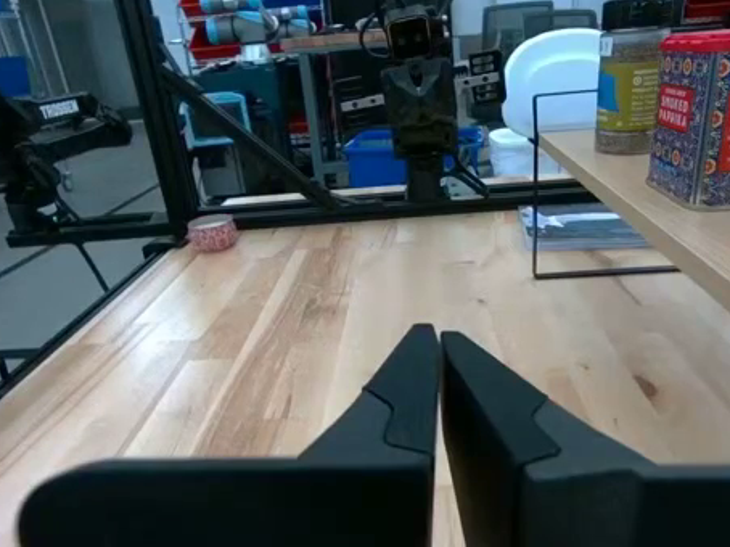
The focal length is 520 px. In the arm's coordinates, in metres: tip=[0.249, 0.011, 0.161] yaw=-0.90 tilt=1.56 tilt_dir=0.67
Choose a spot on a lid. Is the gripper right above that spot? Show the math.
Lid: at (642, 10)
Going straight down, the gripper lands: below the image
Error right in the image ≈ 0.165 m
Error up in the image ≈ 0.284 m
Image right, in the arm's axes = (cos(yaw), sin(yaw)) = (cos(-0.90), sin(-0.90)) = (0.622, -0.783)
Image up, in the arm's axes = (-sin(yaw), cos(yaw)) = (0.783, 0.622)
Move = error right × image right + error up × image up = 0.165 × (0.622, -0.783) + 0.284 × (0.783, 0.622) = (0.325, 0.047) m
Goal = tip + move = (0.249, 0.011) + (0.325, 0.047) = (0.574, 0.058) m
Length of the move = √(0.325² + 0.047²) = 0.328 m
Lined up (within 0.02 m)? 0.328 ≥ 0.02, so no
